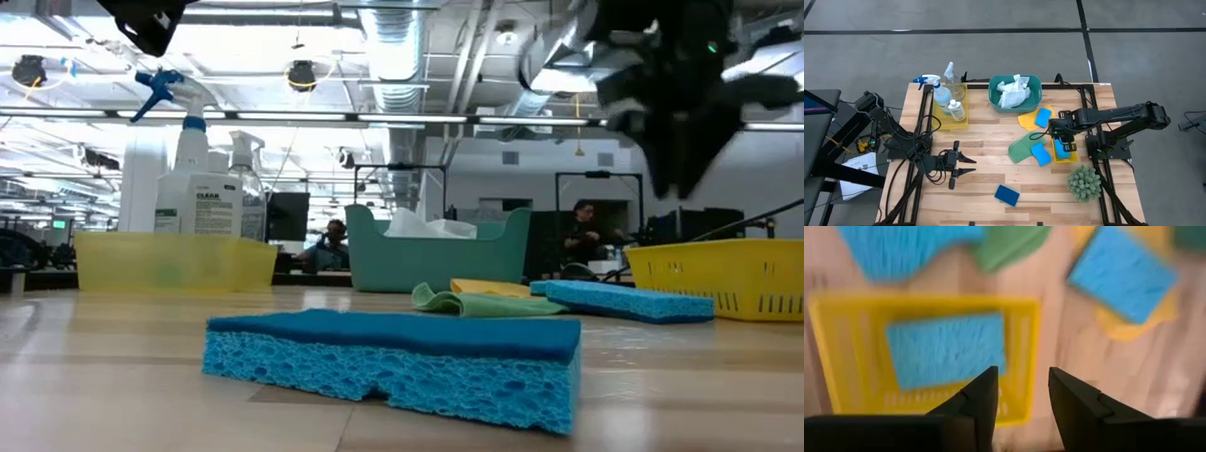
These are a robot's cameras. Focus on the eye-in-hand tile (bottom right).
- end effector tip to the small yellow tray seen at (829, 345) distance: 13.2cm
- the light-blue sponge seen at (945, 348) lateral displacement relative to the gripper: left 6.2cm
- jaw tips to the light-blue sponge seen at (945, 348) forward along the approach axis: 6.6cm
